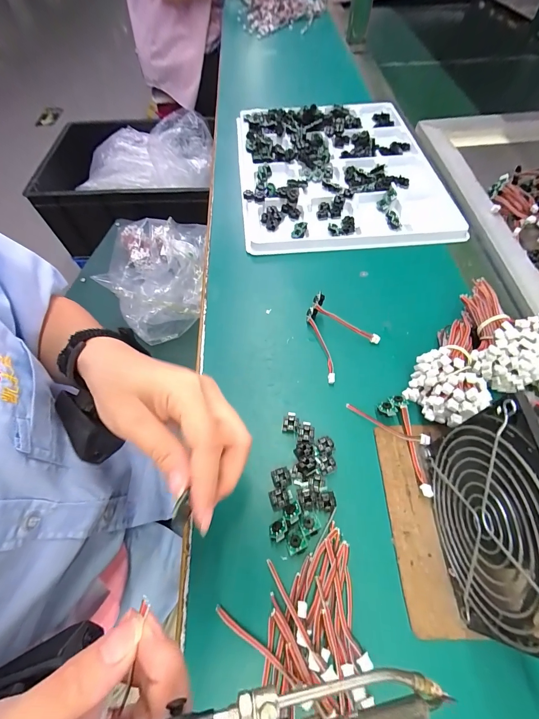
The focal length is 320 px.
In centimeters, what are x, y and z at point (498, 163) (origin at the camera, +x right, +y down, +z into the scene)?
(42.2, -36.2, 58.5)

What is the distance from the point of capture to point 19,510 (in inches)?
8.01

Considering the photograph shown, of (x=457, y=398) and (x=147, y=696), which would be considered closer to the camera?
(x=147, y=696)

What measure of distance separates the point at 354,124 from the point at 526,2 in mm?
1246

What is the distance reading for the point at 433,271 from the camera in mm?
414

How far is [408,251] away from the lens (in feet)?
1.351

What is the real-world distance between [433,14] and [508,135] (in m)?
0.936

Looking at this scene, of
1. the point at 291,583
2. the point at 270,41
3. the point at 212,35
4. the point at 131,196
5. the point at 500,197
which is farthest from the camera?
the point at 212,35

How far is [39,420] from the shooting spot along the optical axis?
232 millimetres

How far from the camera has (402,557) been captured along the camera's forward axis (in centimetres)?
23.3

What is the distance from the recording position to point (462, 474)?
21.0 centimetres

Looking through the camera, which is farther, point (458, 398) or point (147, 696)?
point (458, 398)

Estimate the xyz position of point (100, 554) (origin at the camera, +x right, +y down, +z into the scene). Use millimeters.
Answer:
(-149, 171, 279)

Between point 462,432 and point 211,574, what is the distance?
0.204 meters

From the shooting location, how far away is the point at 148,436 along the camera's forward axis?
0.180m

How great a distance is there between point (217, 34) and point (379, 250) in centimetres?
116.1

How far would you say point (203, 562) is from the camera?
236mm

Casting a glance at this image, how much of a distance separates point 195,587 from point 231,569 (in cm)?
2.7

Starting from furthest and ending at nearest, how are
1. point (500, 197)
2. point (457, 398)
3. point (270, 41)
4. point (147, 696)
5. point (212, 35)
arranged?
point (212, 35) → point (270, 41) → point (500, 197) → point (457, 398) → point (147, 696)

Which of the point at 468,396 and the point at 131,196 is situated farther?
the point at 131,196

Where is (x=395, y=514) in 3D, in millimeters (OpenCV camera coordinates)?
(98, 121, 247)

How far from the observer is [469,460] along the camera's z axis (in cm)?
20.2

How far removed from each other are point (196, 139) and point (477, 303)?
0.979 meters
